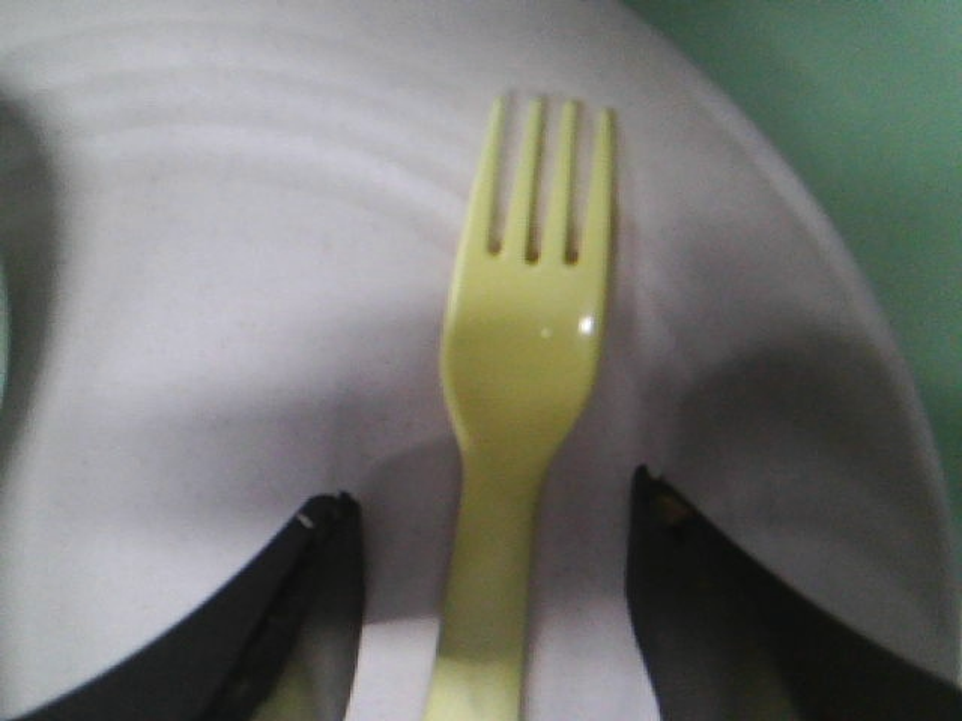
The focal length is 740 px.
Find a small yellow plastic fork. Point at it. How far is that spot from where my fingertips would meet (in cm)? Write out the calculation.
Where the fingertips would meet: at (495, 546), depth: about 11.7 cm
Small yellow plastic fork: at (526, 304), depth: about 11.7 cm
Ahead = object depth - fingertip depth = 11.7 - 11.7 = 0.0 cm
Right of the fingertips: about 0.5 cm
Down from the fingertips: about -3.8 cm
Straight-line distance = sqrt(ahead^2 + right^2 + down^2) = sqrt(0.0^2 + 0.5^2 + (-3.8)^2) = 3.8 cm
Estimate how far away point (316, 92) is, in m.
0.122
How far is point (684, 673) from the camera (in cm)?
9.0
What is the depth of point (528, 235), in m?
0.117
